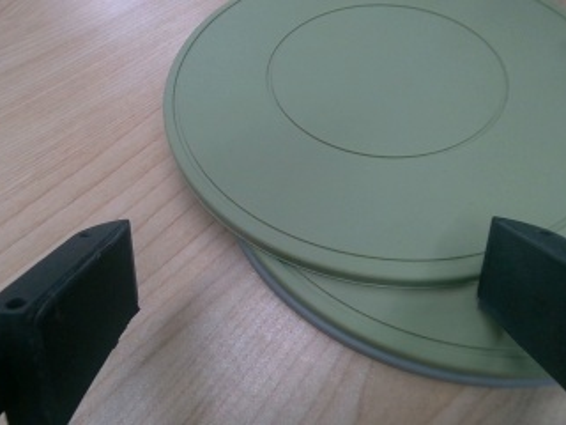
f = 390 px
If I drew a straight line from the spot at (301, 392) to the spot at (458, 89), how long would it be?
[A] 7 centimeters
[B] 10 centimeters
B
How far away from the viewer does the spot at (497, 153) sit?
[A] 11 centimeters
[B] 5 centimeters
[C] 21 centimeters
A
What's the range from the camera to the spot at (458, 89)?
[A] 12 centimeters
[B] 8 centimeters
[C] 5 centimeters
[D] 3 centimeters
A
what is distance of the spot at (443, 395) to the camera
[A] 20 centimeters
[B] 42 centimeters
[C] 5 centimeters
[D] 10 centimeters
D
